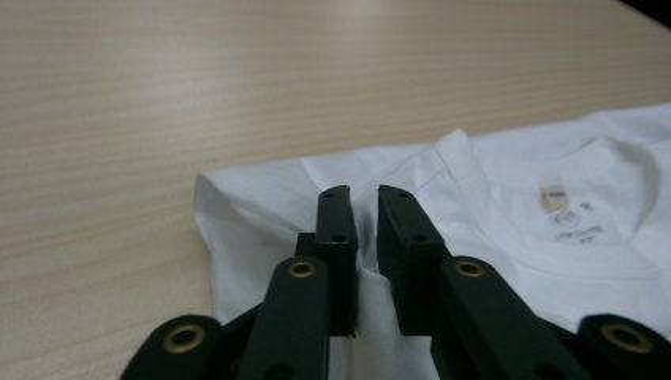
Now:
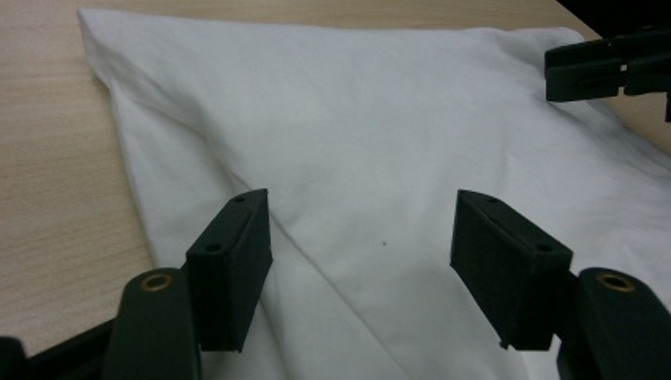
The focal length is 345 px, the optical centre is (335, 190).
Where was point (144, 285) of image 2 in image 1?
on the gripper
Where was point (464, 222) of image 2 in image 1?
on the gripper
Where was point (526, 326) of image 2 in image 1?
on the gripper
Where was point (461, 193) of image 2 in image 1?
on the gripper
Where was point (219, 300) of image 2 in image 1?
on the gripper
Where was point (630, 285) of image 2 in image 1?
on the gripper
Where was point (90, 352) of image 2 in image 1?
on the gripper
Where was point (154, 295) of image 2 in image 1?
on the gripper
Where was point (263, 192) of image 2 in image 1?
on the gripper
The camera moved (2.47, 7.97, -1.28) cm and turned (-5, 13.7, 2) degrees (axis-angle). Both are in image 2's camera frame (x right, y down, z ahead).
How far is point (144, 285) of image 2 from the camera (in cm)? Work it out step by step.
Match in image 1: it moves with the camera, so can't triangulate
Estimated depth ≈ 6.2 cm
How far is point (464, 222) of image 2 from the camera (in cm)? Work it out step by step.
Match in image 1: it moves with the camera, so can't triangulate
Estimated depth ≈ 9.2 cm
